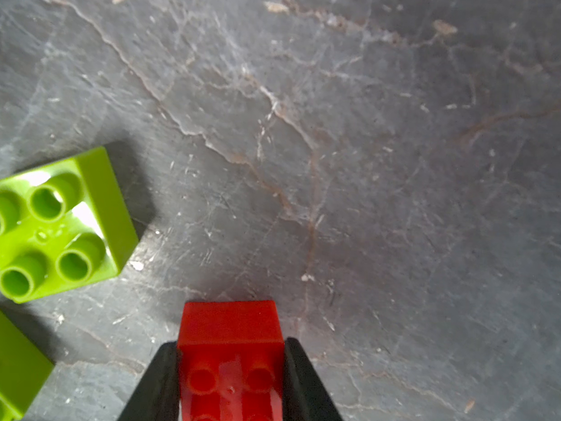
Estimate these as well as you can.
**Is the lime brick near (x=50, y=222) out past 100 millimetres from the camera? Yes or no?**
no

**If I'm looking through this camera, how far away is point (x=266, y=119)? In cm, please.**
Roughly 9.1 centimetres.

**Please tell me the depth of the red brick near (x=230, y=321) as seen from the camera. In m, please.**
The red brick near (x=230, y=321) sits about 0.097 metres away.

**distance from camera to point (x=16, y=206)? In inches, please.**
The depth is 2.6 inches.

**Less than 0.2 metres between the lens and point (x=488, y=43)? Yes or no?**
yes

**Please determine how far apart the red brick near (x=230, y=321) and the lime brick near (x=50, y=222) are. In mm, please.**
Roughly 59 millimetres.

